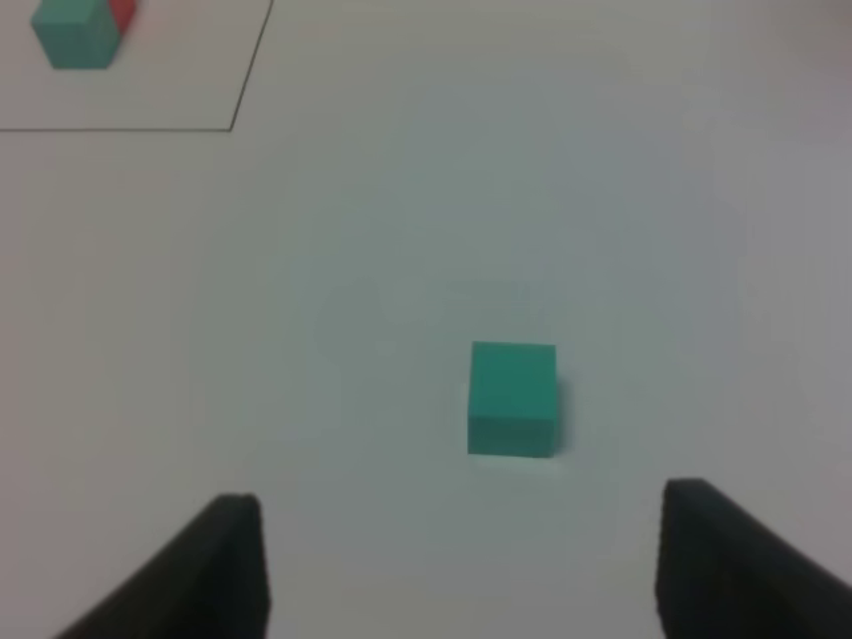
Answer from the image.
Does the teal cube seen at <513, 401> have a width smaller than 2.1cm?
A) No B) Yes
A
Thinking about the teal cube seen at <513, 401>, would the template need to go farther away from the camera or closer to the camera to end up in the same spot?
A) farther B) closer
B
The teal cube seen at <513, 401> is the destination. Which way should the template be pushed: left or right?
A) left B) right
B
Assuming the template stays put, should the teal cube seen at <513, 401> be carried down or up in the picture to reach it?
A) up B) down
A
